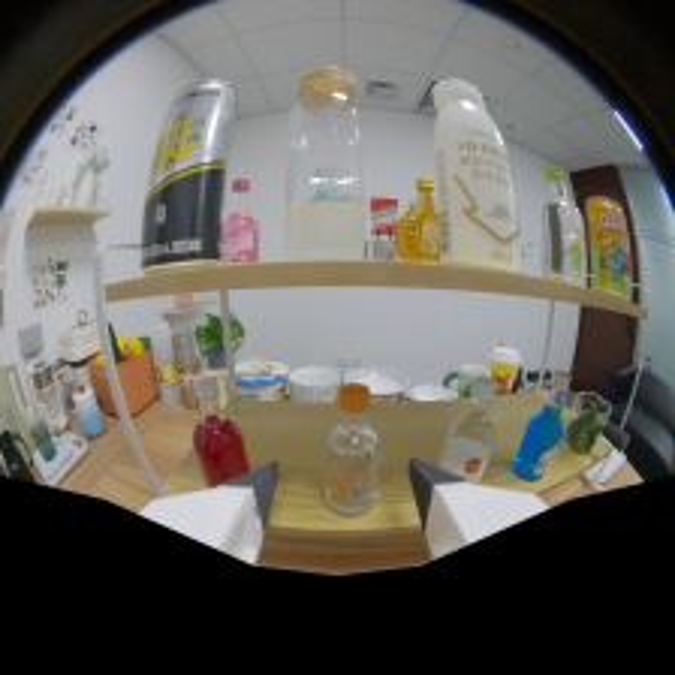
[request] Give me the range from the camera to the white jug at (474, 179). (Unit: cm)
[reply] 10.9
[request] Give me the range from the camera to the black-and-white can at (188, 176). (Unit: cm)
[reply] 10.8
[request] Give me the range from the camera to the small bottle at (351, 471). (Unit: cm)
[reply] 14.8
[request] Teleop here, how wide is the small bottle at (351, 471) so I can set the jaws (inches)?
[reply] 1.3
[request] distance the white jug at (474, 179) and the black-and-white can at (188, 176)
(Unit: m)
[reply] 0.158
